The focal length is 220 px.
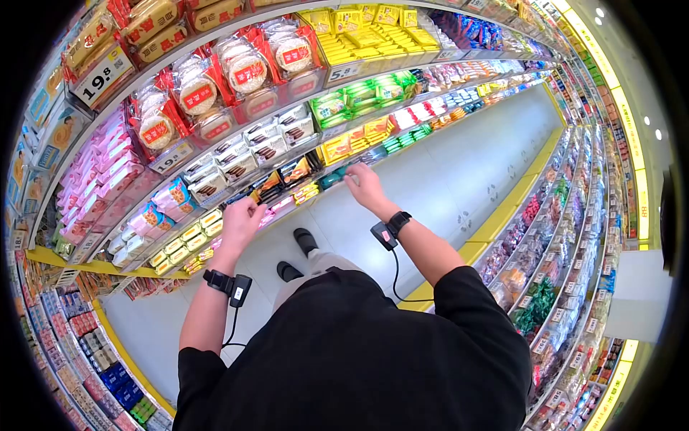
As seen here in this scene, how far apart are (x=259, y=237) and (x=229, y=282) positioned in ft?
3.754

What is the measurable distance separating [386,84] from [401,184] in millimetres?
1224

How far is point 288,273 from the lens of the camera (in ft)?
4.948

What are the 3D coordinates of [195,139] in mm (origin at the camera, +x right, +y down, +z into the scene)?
(-302, -168, 359)

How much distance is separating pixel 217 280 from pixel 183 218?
0.325 metres

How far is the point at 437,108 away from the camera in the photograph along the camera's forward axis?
1097 mm

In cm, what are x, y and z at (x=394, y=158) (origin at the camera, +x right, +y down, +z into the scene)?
(42.8, -50.9, 171.9)

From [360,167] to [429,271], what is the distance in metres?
0.316

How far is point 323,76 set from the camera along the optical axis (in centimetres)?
42.3

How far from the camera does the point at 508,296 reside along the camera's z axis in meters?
1.141

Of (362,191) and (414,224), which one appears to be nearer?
(414,224)

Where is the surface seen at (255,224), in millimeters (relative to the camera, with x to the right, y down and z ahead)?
(-188, 6, 456)

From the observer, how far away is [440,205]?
6.393 feet

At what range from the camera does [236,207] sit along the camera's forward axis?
0.429m

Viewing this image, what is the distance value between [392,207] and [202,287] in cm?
46.6

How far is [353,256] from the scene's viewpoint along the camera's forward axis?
1.623m

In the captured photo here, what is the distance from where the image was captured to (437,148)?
1.910 m

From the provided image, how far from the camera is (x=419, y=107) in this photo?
1065 mm

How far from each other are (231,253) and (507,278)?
164.0 cm
